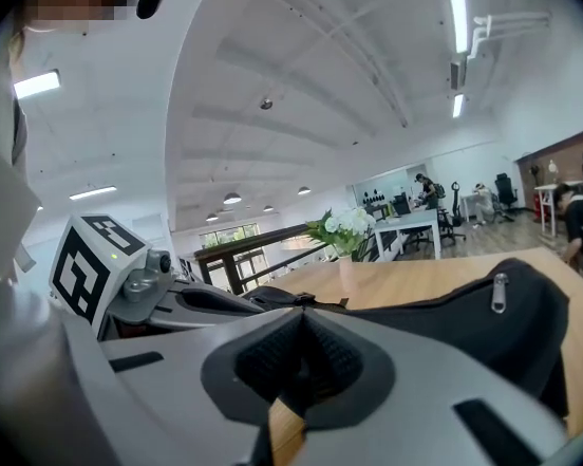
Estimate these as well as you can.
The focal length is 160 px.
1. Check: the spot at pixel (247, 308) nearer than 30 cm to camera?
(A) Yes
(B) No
(A)
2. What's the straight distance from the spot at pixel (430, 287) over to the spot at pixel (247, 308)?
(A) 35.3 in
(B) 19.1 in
(B)
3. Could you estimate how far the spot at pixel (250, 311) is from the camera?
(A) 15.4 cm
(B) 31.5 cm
(A)
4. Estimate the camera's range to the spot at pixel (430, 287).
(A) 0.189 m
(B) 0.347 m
(B)
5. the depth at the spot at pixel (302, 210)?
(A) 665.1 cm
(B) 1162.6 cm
(A)
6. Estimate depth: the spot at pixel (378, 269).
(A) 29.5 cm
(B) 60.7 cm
(B)
